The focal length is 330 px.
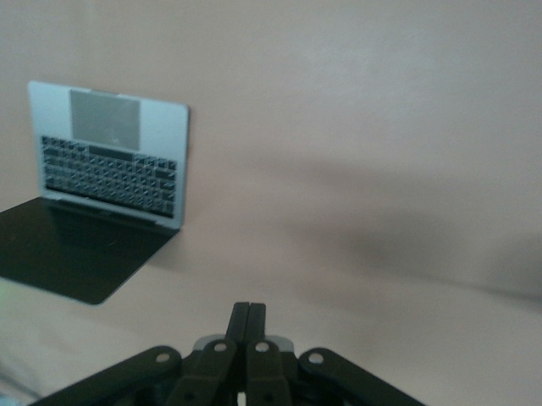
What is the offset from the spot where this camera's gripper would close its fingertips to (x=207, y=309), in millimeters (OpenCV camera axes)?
(-112, 140, 453)

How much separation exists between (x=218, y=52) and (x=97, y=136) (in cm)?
25.7

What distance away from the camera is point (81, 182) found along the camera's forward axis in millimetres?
596

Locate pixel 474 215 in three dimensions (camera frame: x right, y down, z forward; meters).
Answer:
(0.286, 0.016, 0.462)

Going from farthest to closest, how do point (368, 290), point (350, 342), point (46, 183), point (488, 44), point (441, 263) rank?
point (46, 183) → point (350, 342) → point (368, 290) → point (441, 263) → point (488, 44)

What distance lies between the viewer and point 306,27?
444mm

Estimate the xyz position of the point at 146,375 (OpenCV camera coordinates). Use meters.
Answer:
(-0.039, 0.053, 0.100)

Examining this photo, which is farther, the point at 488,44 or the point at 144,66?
the point at 144,66

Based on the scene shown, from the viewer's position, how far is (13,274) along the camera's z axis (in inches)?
16.92

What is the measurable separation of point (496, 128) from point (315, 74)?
25.1 centimetres

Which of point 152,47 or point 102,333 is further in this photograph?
point 102,333

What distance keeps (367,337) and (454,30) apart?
47.6 cm

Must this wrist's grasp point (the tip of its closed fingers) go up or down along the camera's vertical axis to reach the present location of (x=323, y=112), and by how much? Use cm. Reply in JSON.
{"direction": "up", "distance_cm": 19.2}

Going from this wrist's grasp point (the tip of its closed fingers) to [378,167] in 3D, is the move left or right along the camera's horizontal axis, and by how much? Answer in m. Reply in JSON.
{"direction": "right", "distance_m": 0.164}

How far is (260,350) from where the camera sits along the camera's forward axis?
0.115 metres

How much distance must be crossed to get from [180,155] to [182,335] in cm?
36.3

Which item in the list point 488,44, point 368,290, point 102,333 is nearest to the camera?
point 488,44

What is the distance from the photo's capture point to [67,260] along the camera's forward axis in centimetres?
46.8

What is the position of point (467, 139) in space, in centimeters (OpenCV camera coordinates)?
(26.1, -8.8, 43.8)

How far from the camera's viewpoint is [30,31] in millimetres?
542

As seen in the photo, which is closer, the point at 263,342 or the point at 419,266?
the point at 263,342

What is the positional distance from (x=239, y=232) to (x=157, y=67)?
11.51 inches

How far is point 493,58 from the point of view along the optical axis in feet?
1.332

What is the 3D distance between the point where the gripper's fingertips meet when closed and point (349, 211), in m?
0.365

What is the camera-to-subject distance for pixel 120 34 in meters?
0.507

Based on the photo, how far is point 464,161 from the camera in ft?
1.462

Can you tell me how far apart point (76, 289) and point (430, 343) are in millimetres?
538
